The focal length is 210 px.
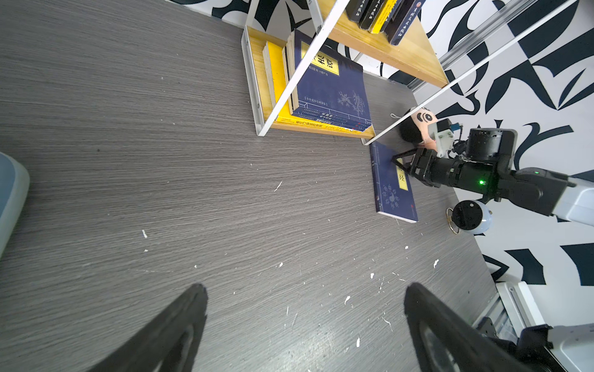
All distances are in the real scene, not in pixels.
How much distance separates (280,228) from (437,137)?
422mm

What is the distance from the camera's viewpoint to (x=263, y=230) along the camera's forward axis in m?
0.32

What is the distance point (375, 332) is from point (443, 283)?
26.2 cm

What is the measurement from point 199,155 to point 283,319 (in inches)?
9.77

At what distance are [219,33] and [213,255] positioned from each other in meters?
0.38

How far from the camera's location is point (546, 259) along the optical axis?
0.61m

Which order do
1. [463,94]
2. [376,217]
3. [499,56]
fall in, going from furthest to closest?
[463,94] > [499,56] > [376,217]

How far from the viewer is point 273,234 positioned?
1.060 ft

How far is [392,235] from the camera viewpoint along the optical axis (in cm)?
46.8

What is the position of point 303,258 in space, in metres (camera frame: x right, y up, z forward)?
(-0.002, -0.121, 0.336)

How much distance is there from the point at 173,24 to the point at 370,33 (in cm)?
33.0

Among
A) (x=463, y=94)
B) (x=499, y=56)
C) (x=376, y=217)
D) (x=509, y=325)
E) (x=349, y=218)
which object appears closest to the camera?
(x=349, y=218)

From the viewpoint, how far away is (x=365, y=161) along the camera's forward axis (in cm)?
50.9

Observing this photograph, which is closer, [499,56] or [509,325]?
[509,325]

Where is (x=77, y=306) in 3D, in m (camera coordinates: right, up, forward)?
(-0.216, -0.114, 0.196)

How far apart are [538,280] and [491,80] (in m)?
0.60

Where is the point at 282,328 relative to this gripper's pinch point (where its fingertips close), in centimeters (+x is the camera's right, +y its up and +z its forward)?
(-2.9, -14.2, 19.1)

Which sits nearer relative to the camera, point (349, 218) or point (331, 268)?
point (331, 268)

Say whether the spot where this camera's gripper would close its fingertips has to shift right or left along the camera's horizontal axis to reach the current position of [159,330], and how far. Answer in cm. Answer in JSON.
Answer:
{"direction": "left", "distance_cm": 4.6}

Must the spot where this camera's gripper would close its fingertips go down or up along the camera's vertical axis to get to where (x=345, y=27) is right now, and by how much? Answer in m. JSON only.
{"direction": "up", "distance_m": 0.203}

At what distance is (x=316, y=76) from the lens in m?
0.37

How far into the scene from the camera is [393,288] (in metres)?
0.42

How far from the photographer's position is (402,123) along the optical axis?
0.65 m

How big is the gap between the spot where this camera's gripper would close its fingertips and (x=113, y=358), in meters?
0.06

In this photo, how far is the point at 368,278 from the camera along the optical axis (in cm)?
39.4

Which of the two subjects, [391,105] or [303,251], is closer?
[303,251]

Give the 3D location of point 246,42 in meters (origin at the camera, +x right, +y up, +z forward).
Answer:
(-0.111, 0.239, 0.392)
